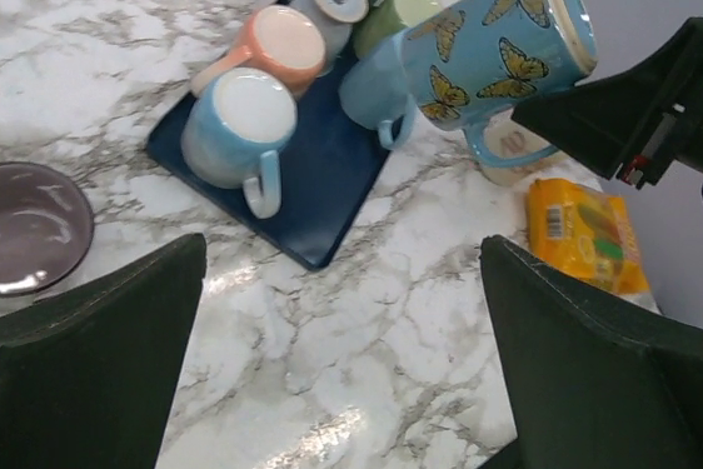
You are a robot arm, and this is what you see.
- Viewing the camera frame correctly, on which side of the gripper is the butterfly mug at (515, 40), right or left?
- right
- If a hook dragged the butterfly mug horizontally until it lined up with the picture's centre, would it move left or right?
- left
